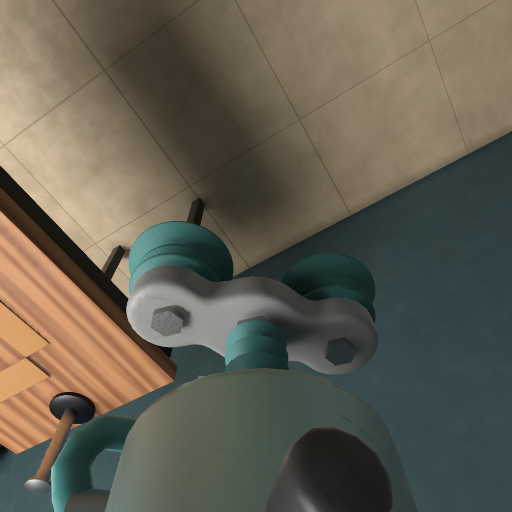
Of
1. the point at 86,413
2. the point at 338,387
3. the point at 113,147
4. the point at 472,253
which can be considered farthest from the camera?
the point at 113,147

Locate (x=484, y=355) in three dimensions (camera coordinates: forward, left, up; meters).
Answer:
(0.841, -0.467, -0.203)

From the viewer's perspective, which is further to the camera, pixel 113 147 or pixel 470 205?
pixel 113 147

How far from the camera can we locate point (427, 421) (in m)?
0.801

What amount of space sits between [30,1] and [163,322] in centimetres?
146.0

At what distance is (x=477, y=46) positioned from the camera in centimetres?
126.5

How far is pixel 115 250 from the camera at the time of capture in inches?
62.06

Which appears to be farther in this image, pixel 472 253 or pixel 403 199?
pixel 403 199

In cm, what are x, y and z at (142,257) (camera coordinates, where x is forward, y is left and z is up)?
(12.0, 3.3, 0.0)

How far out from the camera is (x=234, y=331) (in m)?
0.106

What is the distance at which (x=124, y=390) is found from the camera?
0.817 metres

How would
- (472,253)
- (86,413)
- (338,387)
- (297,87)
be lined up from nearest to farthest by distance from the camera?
(338,387) < (86,413) < (472,253) < (297,87)

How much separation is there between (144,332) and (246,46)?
132.2 centimetres

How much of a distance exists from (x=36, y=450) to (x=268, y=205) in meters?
1.227

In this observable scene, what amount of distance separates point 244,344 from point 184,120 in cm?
137.2

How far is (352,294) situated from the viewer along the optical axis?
0.119 metres

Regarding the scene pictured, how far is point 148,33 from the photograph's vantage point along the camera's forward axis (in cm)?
123.5

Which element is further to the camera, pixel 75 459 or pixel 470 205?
pixel 470 205

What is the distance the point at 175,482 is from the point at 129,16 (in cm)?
141.8

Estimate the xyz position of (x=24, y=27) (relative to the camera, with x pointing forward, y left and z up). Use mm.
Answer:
(1222, 688, 679)

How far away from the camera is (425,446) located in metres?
0.768

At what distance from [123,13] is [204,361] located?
42.88 inches

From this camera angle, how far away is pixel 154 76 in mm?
1296
